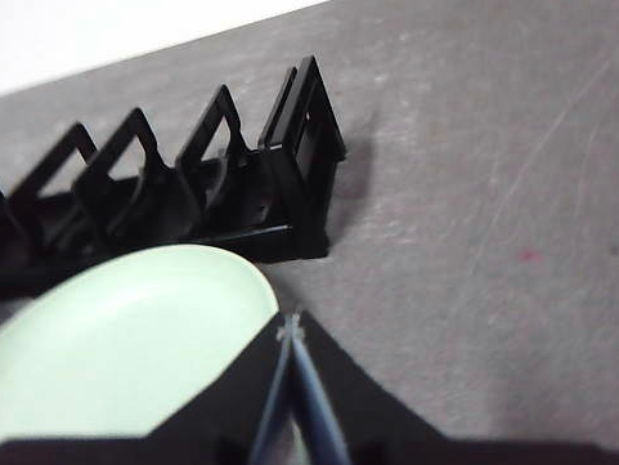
[request] How far is the green plate located at column 113, row 357 from me, looking through this camera? In millimetres, please. Roughly is fine.
[reply] 331 millimeters
[request] Give me the direct distance from the rack located at column 191, row 183 to point column 599, row 153. In millimetres, please. Roughly is fine.
[reply] 234 millimeters
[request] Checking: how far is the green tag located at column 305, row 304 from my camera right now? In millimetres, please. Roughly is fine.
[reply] No green tag in view, so I can't say.
